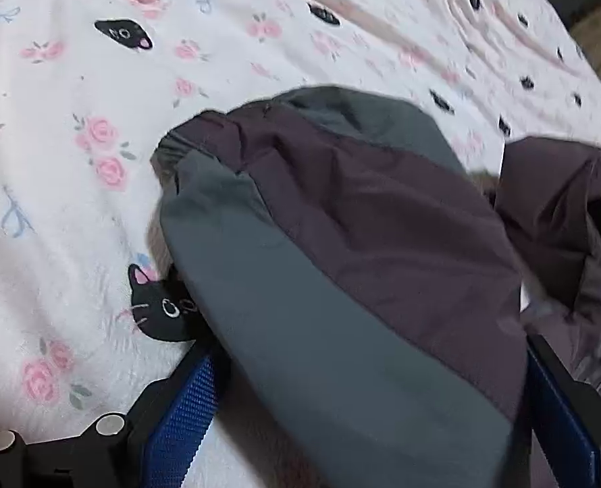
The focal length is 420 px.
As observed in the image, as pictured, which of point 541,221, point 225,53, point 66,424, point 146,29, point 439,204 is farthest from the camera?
point 541,221

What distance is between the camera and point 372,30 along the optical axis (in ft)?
1.112

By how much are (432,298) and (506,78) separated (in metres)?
0.675

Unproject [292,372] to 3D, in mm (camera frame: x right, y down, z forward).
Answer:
(-2, 30, 93)

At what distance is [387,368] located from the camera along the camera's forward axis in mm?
94

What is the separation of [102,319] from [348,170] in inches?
3.27

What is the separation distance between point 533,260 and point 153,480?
10.95 inches

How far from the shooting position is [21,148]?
0.107 m

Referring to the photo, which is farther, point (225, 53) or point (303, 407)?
point (225, 53)

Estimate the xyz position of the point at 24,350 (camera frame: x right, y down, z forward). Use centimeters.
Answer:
(-6.9, 2.6, 8.3)

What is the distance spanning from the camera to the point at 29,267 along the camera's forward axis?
9.3 centimetres

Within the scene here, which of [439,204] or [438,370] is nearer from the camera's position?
[438,370]

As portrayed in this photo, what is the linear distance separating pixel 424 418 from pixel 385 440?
10 millimetres

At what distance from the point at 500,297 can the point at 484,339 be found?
0.051 feet

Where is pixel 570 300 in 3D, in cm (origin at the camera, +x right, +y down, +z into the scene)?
(18.6, 4.2, 24.3)

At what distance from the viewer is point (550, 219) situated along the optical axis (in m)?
0.243

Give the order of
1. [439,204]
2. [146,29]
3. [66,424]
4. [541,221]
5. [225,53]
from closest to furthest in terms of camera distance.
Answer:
[66,424]
[439,204]
[146,29]
[225,53]
[541,221]

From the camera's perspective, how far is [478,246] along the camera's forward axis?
11.4cm

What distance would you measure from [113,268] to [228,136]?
0.191 ft

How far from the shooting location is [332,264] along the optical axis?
0.113 m

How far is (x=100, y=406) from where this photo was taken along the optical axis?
88mm

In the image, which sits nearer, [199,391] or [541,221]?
[199,391]

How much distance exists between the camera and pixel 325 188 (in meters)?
0.125
